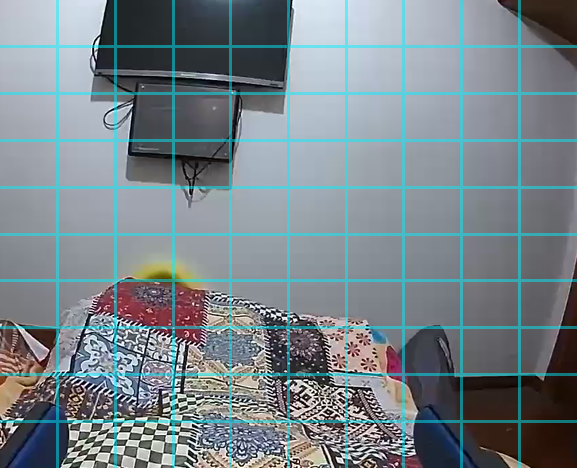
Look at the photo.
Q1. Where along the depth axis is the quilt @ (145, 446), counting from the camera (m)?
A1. 0.40

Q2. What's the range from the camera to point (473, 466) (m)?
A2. 0.09

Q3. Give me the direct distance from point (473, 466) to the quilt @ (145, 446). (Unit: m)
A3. 0.42

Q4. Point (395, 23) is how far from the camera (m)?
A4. 1.61

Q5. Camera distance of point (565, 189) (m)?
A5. 1.89

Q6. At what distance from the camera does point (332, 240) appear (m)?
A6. 1.69

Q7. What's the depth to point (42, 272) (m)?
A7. 1.48

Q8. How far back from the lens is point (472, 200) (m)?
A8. 1.79

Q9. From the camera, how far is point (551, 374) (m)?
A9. 1.88

